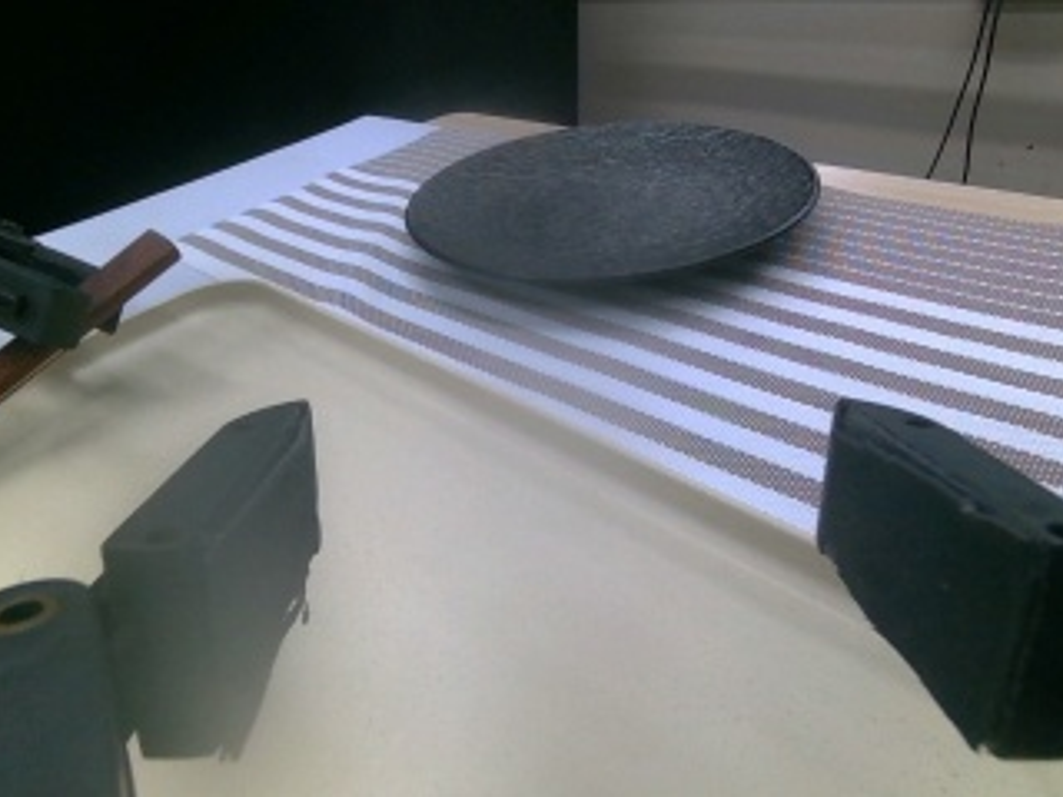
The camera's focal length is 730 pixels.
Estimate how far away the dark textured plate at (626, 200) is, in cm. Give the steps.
True size ≈ 20.1 cm
Edge pixels: (406, 217), (820, 185)
Apparent size = √((820 − 406)² + (217 − 185)²) = 415 px
Depth = focal length × true size ÷ apparent size = 730 × 20.1 ÷ 415 = 35.4 cm
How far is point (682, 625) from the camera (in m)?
0.180
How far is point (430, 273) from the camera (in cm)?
36.1
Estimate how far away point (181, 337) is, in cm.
33.6
